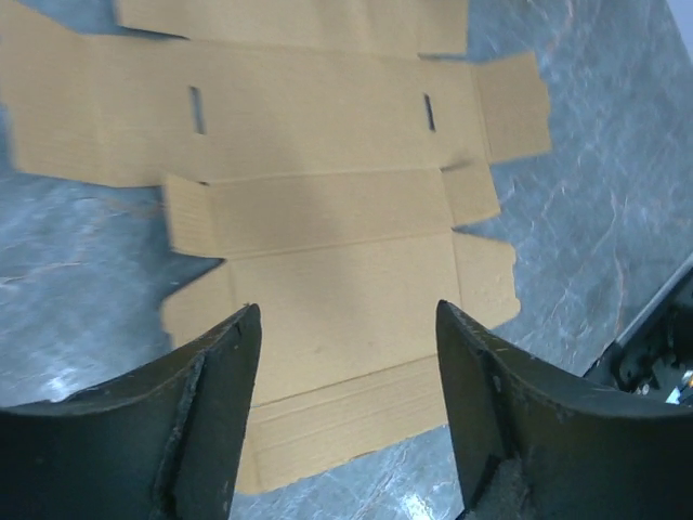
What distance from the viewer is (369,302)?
297mm

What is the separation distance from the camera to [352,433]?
0.284 metres

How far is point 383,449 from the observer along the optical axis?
0.964 feet

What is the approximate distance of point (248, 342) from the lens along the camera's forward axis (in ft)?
0.401

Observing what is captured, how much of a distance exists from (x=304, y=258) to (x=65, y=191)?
14.0 cm

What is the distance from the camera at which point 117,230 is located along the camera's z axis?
0.237 m

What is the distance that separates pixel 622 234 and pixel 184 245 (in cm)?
41.4

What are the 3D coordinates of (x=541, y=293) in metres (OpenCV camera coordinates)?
(0.166, 0.028, 0.371)

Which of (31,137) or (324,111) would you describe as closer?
(31,137)

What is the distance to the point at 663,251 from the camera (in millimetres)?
454

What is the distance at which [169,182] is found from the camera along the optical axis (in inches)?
9.16

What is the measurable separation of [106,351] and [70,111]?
13.3cm

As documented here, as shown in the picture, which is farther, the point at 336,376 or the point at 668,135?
the point at 668,135

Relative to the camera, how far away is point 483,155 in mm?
357

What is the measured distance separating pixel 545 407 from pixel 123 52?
285 millimetres

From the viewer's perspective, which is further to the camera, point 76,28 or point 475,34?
point 475,34

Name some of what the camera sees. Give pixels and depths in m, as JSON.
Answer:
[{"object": "paper box", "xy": [325, 216], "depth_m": 0.290}]

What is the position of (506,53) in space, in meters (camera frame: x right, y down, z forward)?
(0.138, -0.187, 0.380)
